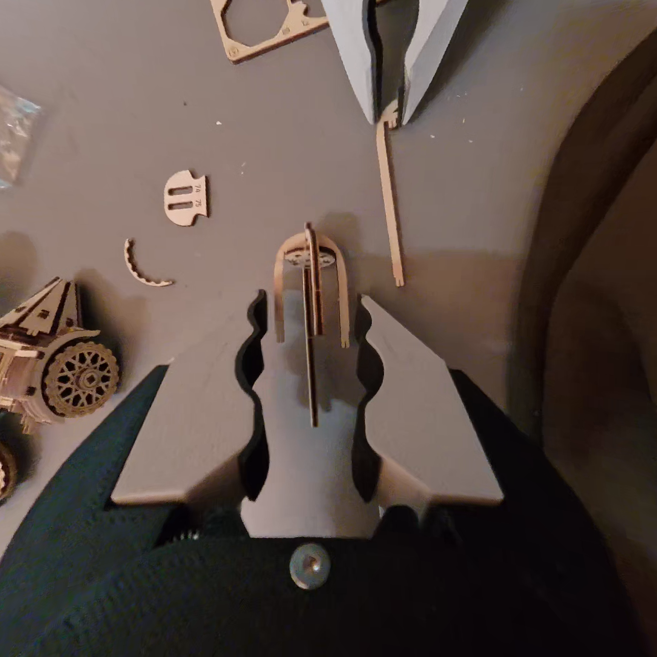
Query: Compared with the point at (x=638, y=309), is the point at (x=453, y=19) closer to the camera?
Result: nope
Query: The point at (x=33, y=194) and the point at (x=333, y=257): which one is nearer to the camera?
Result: the point at (x=333, y=257)
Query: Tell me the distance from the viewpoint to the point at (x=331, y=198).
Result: around 16.4 cm
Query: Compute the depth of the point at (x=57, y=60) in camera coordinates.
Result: around 18.0 cm
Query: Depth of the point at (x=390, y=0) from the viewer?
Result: around 16.5 cm
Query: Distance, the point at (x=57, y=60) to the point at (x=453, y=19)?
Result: around 20.1 cm
